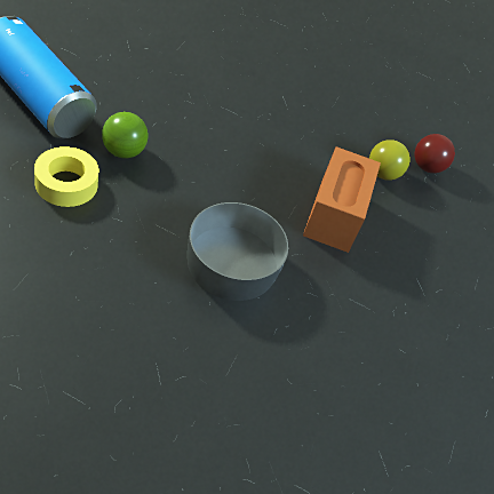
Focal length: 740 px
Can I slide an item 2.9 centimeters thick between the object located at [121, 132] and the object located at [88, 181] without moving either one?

No.

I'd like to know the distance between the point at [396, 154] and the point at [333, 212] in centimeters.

11.8

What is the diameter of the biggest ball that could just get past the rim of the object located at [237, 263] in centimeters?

8.3

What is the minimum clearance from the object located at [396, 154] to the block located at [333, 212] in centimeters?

2.3

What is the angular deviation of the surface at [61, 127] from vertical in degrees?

0

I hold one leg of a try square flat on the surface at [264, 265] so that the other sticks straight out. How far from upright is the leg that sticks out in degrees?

0

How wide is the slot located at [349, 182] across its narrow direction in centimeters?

2.2

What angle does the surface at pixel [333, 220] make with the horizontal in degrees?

90

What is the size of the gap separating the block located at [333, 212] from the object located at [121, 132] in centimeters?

16.7

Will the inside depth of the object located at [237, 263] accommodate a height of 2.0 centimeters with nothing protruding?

Yes.

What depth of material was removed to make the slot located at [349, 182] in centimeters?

0.4

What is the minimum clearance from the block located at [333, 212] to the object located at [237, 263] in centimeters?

3.7

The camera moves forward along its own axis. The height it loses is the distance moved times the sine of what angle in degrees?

49

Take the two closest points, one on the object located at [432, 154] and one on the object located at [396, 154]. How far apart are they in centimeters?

1.5

